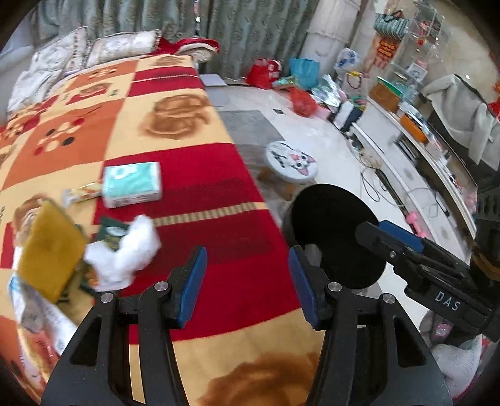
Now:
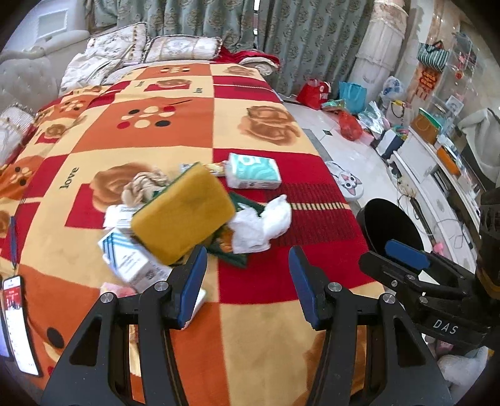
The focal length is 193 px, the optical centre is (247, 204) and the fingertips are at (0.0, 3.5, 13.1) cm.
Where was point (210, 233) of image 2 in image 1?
[71, 271]
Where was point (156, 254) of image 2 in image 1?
[43, 294]
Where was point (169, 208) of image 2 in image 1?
[31, 253]
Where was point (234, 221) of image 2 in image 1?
[87, 258]
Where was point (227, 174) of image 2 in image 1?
[103, 192]
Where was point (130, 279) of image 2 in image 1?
[20, 322]
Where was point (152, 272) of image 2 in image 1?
[33, 314]
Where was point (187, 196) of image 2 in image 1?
[39, 239]
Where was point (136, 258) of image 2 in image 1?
[20, 302]
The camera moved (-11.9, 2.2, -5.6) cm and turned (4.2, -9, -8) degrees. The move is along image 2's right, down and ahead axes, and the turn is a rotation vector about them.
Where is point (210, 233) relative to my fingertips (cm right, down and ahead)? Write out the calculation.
Match in image 1: (71, 271)
Lens distortion: too large to triangulate
Depth ≈ 19.2 cm
Right of the camera ≈ -3.8 cm
Down from the camera ≈ 3.0 cm
Offset = (right, down, depth) - fingertips = (-3.8, 3.0, 19.2) - (0.0, 3.5, 13.1) = (-3.8, -0.5, 6.1) cm
Between the fingers? no
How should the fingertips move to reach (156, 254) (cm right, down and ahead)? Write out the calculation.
Match in image 1: (43, 294)
Lens distortion: too large to triangulate
Depth ≈ 17.7 cm
Right of the camera ≈ -9.3 cm
Down from the camera ≈ 5.1 cm
Offset = (right, down, depth) - fingertips = (-9.3, 5.1, 17.7) - (0.0, 3.5, 13.1) = (-9.3, 1.6, 4.6) cm
Between the fingers? no
